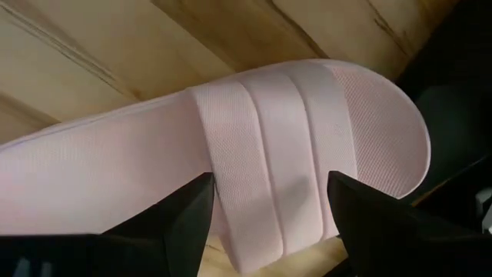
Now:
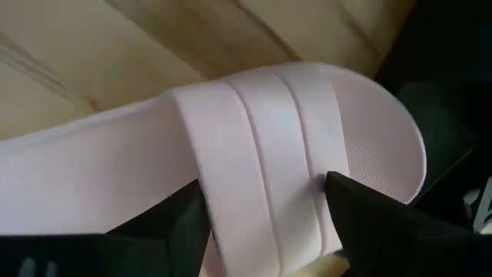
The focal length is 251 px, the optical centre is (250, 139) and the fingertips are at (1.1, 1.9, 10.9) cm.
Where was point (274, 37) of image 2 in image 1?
[300, 31]
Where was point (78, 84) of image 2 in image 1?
[123, 75]
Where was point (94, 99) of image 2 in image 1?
[136, 89]
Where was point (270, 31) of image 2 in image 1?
[295, 26]
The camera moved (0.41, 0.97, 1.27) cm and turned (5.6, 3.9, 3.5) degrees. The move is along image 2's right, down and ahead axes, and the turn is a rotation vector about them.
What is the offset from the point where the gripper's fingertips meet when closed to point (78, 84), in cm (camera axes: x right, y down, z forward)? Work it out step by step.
Match in image 1: (123, 75)
Lens distortion: small
Corrected for the turn = (123, 75) rotated by (-5.6, -3.9, -3.5) degrees = (100, 107)
Disparity in y = 107 - 84 = 23 px
Pixels from centre = 107 - 139 = -32 px
Depth = (focal length * move down - pixels from centre * move ahead) / disparity = (251 * 0.97 - (-32) * 1.27) / 23 = (243.47 - (-40.64)) / 23 = 284.11 / 23 = 12.4 cm
Right of the camera ≈ -8.7 cm
Down from the camera ≈ -2.8 cm
Offset = (right, down, depth) - fingertips = (-8.7, -2.8, 12.4) - (1.1, 1.9, 10.9) = (-9.8, -4.7, 1.5) cm
Between the fingers? no
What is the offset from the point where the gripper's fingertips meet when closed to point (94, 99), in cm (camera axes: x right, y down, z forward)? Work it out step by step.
Match in image 1: (136, 89)
Lens distortion: small
Corrected for the turn = (136, 89) rotated by (-5.6, -3.9, -3.5) degrees = (114, 121)
Disparity in y = 121 - 99 = 22 px
Pixels from centre = 121 - 139 = -18 px
Depth = (focal length * move down - pixels from centre * move ahead) / disparity = (251 * 0.97 - (-18) * 1.27) / 22 = (243.47 - (-22.86)) / 22 = 266.33 / 22 = 12.1 cm
Right of the camera = (x - centre x) * depth / focal length = (94 - 250) * 12.1 / 251 = -7.5 cm
Down from the camera = (y - centre y) * depth / focal length = (99 - 139) * 12.1 / 251 = -1.9 cm
Offset = (right, down, depth) - fingertips = (-7.5, -1.9, 12.1) - (1.1, 1.9, 10.9) = (-8.6, -3.8, 1.2) cm
Between the fingers? no
